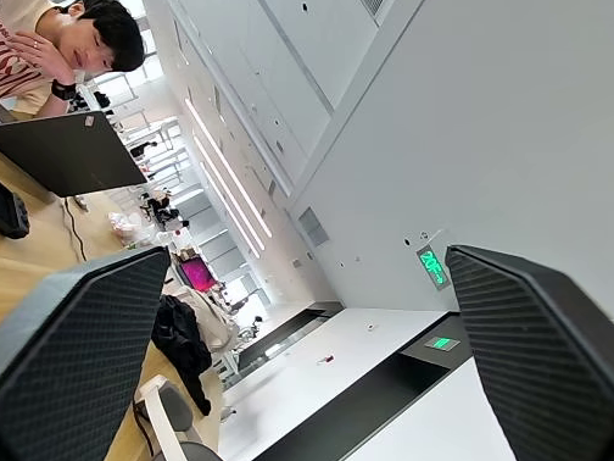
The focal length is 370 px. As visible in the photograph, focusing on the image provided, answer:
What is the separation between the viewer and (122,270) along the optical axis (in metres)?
0.081

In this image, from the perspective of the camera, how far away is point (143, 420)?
69.4 centimetres

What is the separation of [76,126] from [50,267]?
0.982ft

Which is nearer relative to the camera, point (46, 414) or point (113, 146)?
point (46, 414)

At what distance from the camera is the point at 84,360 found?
0.227 feet

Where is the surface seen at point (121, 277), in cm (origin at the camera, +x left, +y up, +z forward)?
(4.0, -1.0, 8.1)

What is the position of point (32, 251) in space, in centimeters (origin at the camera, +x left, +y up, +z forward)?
(49.8, -3.9, 67.9)

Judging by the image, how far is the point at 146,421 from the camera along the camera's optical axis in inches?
27.65

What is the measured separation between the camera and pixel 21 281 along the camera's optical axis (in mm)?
578

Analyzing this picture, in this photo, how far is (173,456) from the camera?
1.843 ft

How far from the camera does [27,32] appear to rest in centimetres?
95.2

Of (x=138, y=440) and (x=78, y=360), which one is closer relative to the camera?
(x=78, y=360)

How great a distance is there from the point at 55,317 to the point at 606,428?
0.286ft

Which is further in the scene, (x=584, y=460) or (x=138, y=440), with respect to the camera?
(x=138, y=440)

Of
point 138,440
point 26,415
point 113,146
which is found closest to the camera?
point 26,415

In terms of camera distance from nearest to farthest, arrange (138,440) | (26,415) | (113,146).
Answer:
(26,415), (138,440), (113,146)

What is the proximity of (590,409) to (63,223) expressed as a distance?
3.632 feet

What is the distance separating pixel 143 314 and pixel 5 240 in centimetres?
68.4

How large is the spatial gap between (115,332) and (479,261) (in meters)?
0.082

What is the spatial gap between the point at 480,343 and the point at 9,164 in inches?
40.00

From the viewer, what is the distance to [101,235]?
1.254 metres

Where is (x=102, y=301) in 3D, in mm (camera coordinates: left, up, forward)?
(41, -14, 75)

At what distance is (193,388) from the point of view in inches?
46.94
